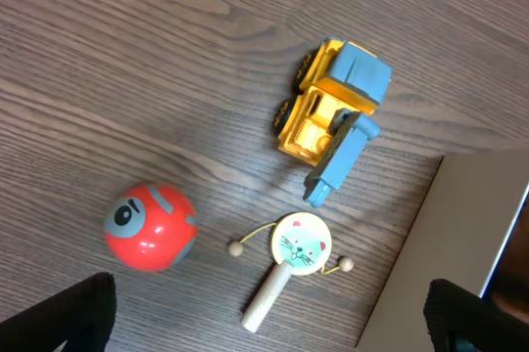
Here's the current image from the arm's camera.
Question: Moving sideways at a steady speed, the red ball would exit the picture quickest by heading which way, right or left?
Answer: Left

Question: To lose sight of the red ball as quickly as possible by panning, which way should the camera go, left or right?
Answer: Right

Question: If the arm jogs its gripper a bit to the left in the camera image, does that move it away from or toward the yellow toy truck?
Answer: Away from

